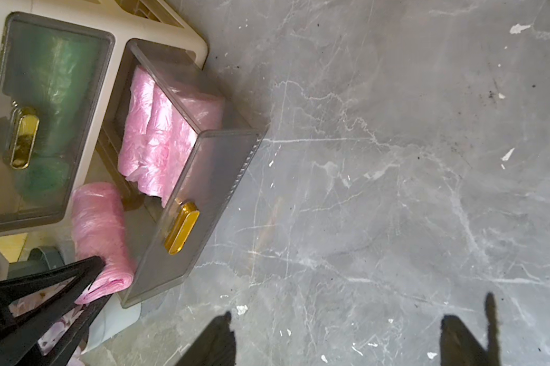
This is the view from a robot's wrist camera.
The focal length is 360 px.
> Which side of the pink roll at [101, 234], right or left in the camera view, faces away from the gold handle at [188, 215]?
Left
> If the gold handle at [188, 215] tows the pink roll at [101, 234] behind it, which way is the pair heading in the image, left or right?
Right
